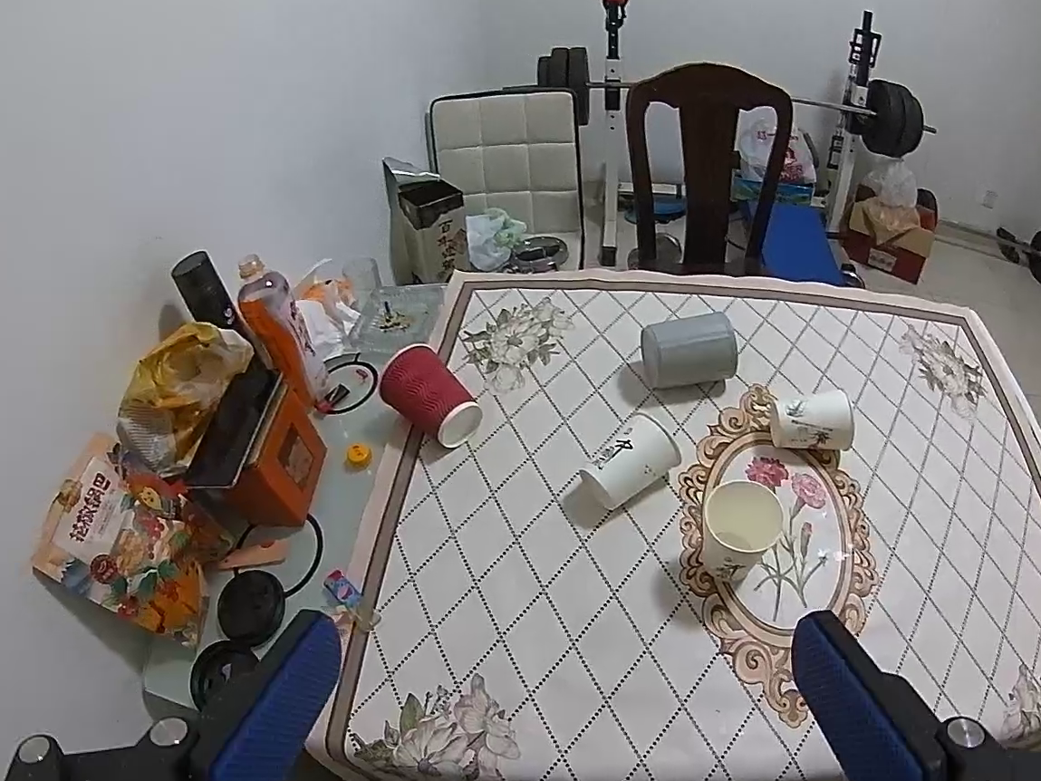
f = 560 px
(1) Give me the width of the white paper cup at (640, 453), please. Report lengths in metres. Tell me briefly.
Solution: Around 0.060 m, I'd say.
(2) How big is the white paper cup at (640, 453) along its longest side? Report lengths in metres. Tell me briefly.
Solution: around 0.099 m
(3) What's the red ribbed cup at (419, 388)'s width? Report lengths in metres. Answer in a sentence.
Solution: I'd estimate 0.075 m.
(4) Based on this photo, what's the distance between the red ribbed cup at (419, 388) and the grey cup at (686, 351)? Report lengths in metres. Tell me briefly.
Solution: About 0.313 m.
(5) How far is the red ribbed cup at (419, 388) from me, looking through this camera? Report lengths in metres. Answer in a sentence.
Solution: I'd say 0.624 m.
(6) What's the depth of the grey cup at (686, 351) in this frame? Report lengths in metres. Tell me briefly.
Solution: Around 0.638 m.
